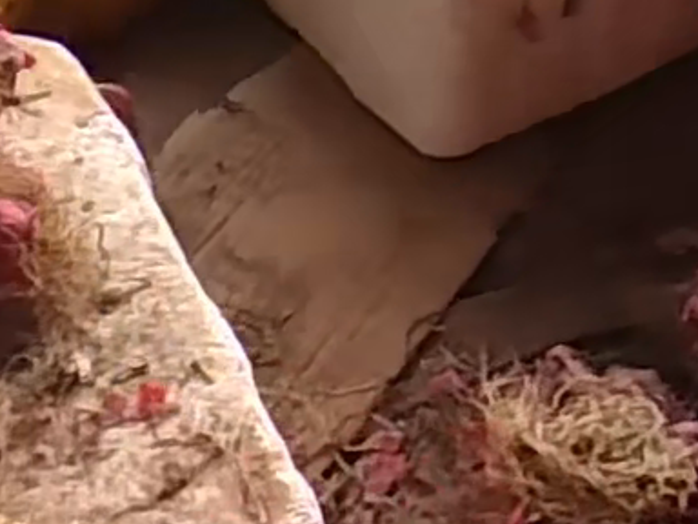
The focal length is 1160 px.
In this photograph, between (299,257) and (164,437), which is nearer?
(164,437)

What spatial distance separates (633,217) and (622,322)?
5.21 inches

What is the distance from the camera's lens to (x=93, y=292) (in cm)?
63.5

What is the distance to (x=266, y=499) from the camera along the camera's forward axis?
0.586 metres

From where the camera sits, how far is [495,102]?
1091 millimetres

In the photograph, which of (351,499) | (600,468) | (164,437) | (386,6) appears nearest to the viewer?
(164,437)

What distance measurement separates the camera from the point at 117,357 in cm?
61.5

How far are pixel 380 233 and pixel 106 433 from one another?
498 millimetres

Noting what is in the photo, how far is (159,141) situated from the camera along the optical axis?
1.112 meters

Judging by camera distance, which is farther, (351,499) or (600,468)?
(351,499)

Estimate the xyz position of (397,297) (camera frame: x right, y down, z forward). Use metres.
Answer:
(0.041, 0.030, 1.018)

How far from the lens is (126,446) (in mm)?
588

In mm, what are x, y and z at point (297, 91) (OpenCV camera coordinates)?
(-51, -167, 1129)

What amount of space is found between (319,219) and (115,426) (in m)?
0.484

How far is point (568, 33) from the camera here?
1.073m

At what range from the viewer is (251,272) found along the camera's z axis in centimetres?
102.6

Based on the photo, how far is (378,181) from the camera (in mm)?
1082

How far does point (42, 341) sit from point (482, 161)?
61.0 centimetres

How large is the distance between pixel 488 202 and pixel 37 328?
0.569 metres

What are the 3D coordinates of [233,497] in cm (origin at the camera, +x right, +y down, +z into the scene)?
(-5.7, 11.5, 58.2)

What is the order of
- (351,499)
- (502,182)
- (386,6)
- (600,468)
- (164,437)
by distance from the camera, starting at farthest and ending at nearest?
1. (502,182)
2. (386,6)
3. (351,499)
4. (600,468)
5. (164,437)

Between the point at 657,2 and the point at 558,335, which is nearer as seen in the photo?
the point at 558,335

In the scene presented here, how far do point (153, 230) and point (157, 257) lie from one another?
1.8 centimetres
